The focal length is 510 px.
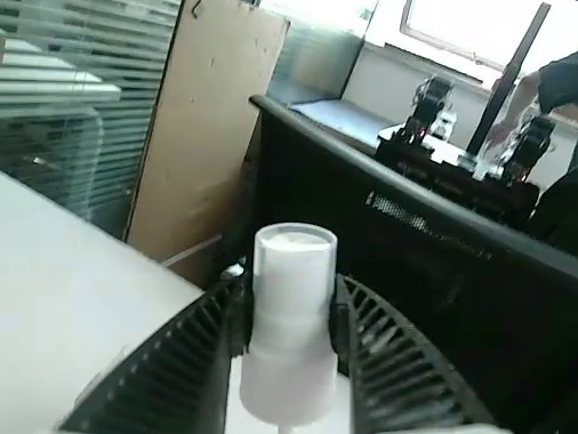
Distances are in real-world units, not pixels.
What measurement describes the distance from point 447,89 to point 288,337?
3.261 feet

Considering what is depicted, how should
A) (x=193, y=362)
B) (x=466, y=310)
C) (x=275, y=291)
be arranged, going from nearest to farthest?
1. (x=193, y=362)
2. (x=275, y=291)
3. (x=466, y=310)

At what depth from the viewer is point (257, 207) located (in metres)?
0.62

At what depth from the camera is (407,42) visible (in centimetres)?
186.0

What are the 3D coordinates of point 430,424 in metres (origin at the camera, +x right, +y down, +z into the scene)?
(0.023, 0.034, 0.084)

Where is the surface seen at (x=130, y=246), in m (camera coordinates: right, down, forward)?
(-0.339, 0.063, 1.116)

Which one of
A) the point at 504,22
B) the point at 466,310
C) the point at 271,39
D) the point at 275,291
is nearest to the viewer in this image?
the point at 275,291

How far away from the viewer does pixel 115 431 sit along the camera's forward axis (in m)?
0.08

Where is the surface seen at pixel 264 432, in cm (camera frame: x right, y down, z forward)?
(-1.9, 16.3, 39.0)

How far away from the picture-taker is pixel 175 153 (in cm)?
112.2

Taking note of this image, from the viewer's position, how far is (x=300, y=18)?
1441mm

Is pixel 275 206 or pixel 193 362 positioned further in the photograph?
pixel 275 206

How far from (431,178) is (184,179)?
1.815 feet

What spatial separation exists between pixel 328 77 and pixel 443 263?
136.6 cm

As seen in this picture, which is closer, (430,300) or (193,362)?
(193,362)

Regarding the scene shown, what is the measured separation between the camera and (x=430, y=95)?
3.323 ft

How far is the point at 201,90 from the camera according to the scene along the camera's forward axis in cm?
111.0

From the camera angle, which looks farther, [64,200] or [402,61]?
[402,61]

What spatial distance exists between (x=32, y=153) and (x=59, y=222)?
0.48 meters

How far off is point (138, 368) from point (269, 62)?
1.28 meters

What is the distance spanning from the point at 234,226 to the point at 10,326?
1138mm

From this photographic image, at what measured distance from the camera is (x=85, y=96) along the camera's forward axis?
991mm

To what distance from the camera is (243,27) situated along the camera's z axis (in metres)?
1.15
